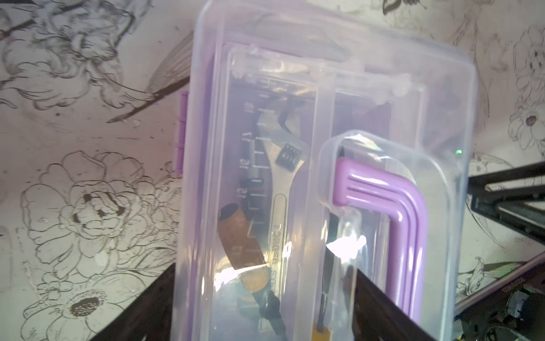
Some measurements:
> How far away is the lilac handle at pixel (373, 179) from the hand's fingertips? Give it in mm.
Estimated at 73 mm.
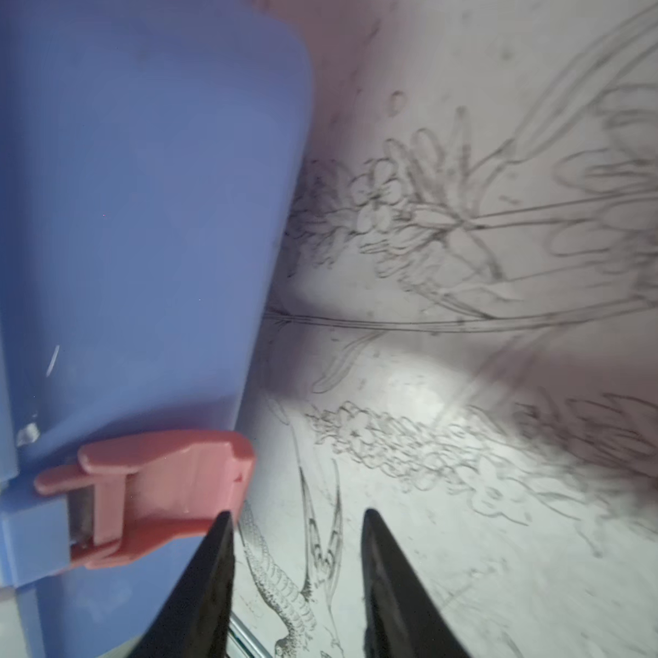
> How far away is the pink latch at pixel (163, 481) from the hand's fingertips? Give it in mm.
Estimated at 48 mm.
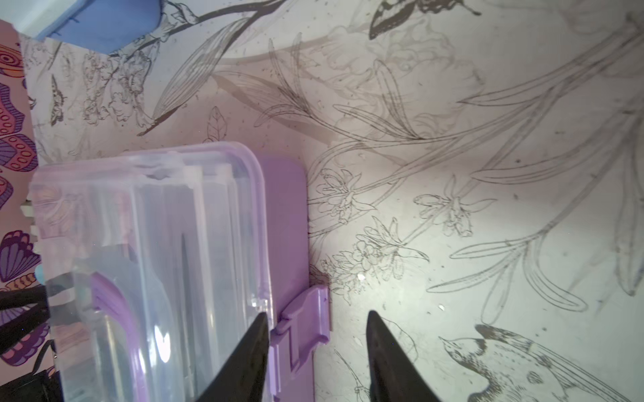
> How far away is the pink latch at pixel (300, 332) from the hand's fingertips? Give it in mm.
Estimated at 90 mm.
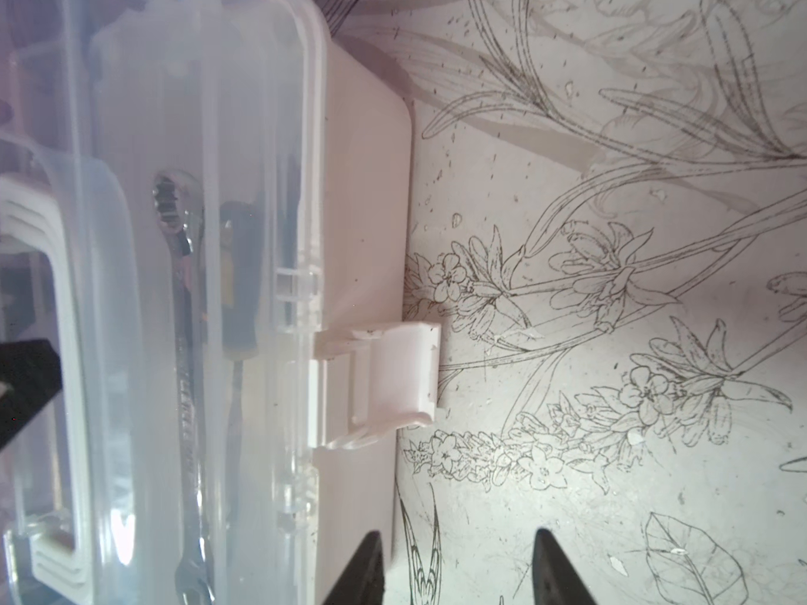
> How far away is the white latch at pixel (385, 352) from the hand's fingertips? Give it in mm.
Estimated at 92 mm.
